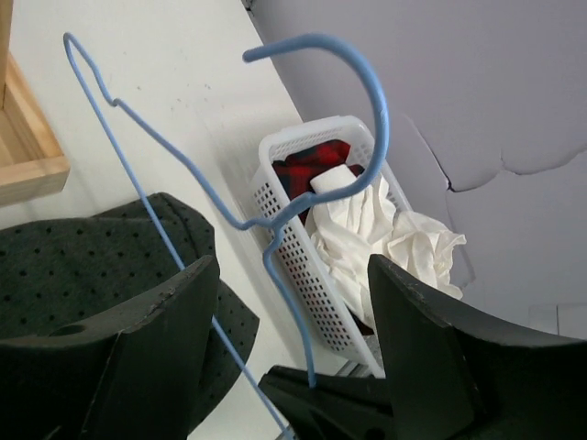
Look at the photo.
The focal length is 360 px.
Quick one: depth of pixel x=504, y=250? Answer: 59.3 cm.
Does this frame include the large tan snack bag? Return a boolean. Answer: False
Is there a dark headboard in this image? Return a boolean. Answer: False
what is distance of pixel x=317, y=125 to the camera Answer: 52.5 cm.
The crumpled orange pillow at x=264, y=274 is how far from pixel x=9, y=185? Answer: I can't find the crumpled orange pillow in this picture.
is there a white basket here
Return a boolean. Answer: True
